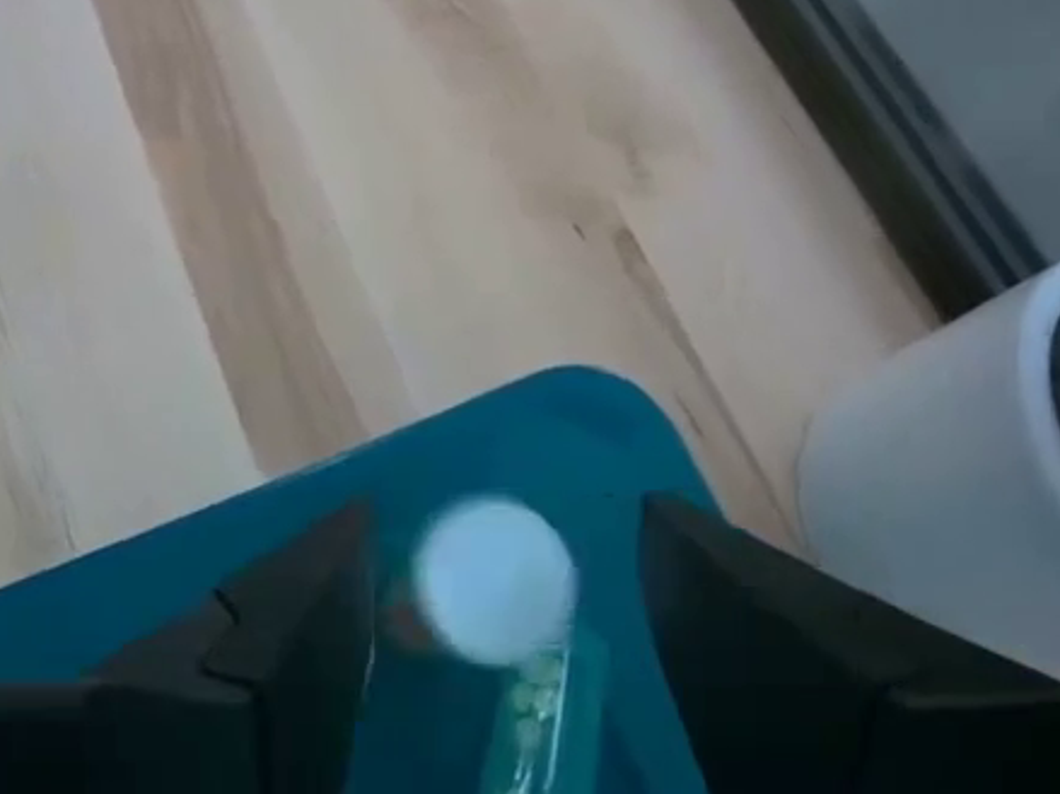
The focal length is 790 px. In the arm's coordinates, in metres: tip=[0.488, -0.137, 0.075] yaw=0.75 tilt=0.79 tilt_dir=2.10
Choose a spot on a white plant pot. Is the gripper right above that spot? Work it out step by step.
White plant pot: pixel (954, 520)
Spot straight below the gripper: (474, 553)
Gap right in the picture ≈ 0.114 m
Gap up in the picture ≈ 0.015 m
Picture right, in the arm's axes = (cos(yaw), sin(yaw)) = (cos(0.75), sin(0.75)) = (0.732, 0.682)
Picture up, in the arm's axes = (-sin(yaw), cos(yaw)) = (-0.682, 0.732)
Move = gap right · picture right + gap up · picture up = 0.114 · (0.732, 0.682) + 0.015 · (-0.682, 0.732) = (0.073, 0.089) m
Goal = tip + move = (0.488, -0.137) + (0.073, 0.089) = (0.561, -0.048) m
Distance to move = √(0.073² + 0.089²) = 0.115 m
Lined up (within 0.02 m)? 0.115 ≥ 0.02, so no
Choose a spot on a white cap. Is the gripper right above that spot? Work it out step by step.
White cap: pixel (493, 575)
Spot straight below the gripper: (474, 553)
Gap right in the picture ≈ 0.004 m
Gap up in the picture ≈ -0.003 m
Picture right, in the arm's axes = (cos(yaw), sin(yaw)) = (cos(0.75), sin(0.75)) = (0.732, 0.682)
Picture up, in the arm's axes = (-sin(yaw), cos(yaw)) = (-0.682, 0.732)
Move = gap right · picture right + gap up · picture up = 0.004 · (0.732, 0.682) + (-0.003) · (-0.682, 0.732) = (0.005, 0.001) m
Goal = tip + move = (0.488, -0.137) + (0.005, 0.001) = (0.493, -0.136) m
Distance to move = √(0.005² + 0.001²) = 0.005 m
Lined up (within 0.02 m)? 0.005 < 0.02, so yes
